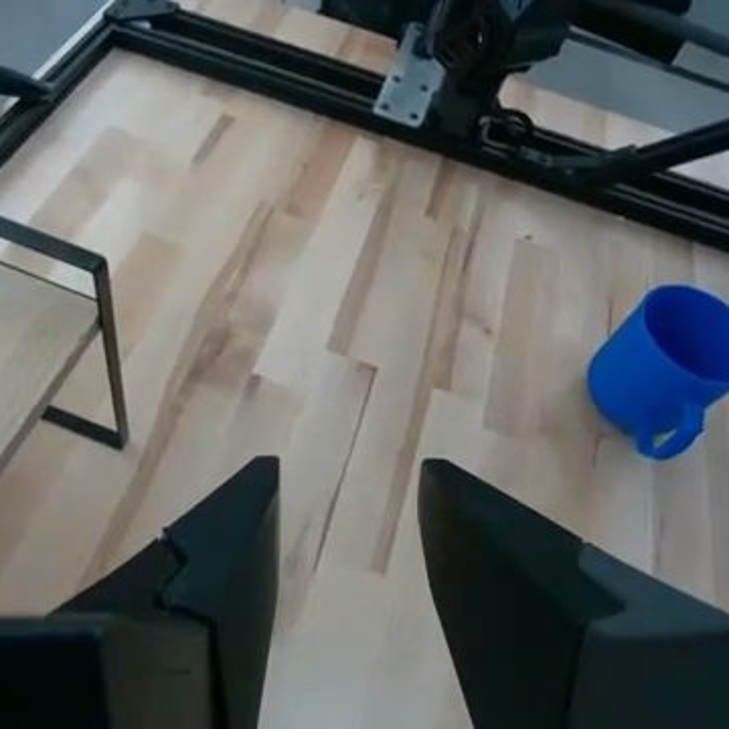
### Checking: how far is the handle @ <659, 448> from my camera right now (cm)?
46.8 centimetres

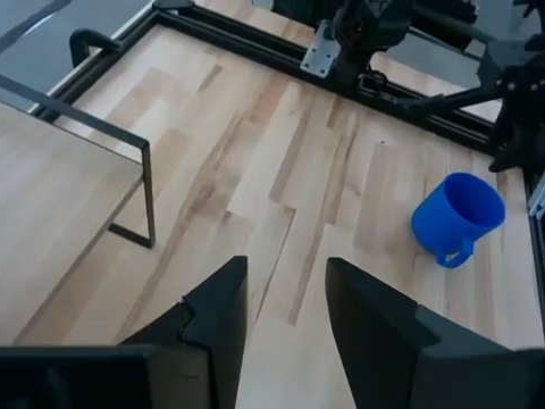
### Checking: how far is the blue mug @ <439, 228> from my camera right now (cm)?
48.0 centimetres

